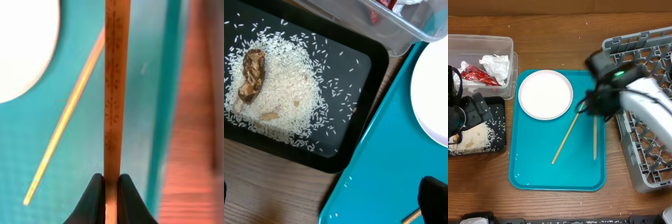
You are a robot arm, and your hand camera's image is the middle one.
how far away is the brown scrap near (x=252, y=74) from the camera in this shot
A: 0.362 meters
B: 0.256 meters

B: 0.256 meters

Tell me the distance from the camera to pixel (x=378, y=99).
A: 0.150 meters
B: 0.035 meters
C: 0.313 meters
D: 0.072 meters

C: 0.313 meters

From the camera, how far is pixel (x=386, y=198)?
A: 0.175 meters
B: 0.625 meters
C: 0.331 meters

C: 0.331 meters

What's the distance to pixel (x=261, y=42) from the camera position?
A: 1.467 meters
B: 0.277 meters
C: 0.841 meters
D: 0.483 meters

B: 0.277 meters

need distance the brown scrap near (x=252, y=74) to pixel (x=334, y=153)
A: 0.107 meters
B: 0.045 meters
C: 0.069 meters
D: 0.165 meters

D: 0.165 meters

Where along the depth axis is pixel (x=234, y=96), counting from the camera?
A: 0.277 meters
B: 0.136 meters

A: 0.277 meters

Depth of pixel (x=247, y=203) from the viewer?
A: 0.301 meters
B: 0.156 meters
C: 0.581 meters
D: 0.080 meters

A: 0.301 meters

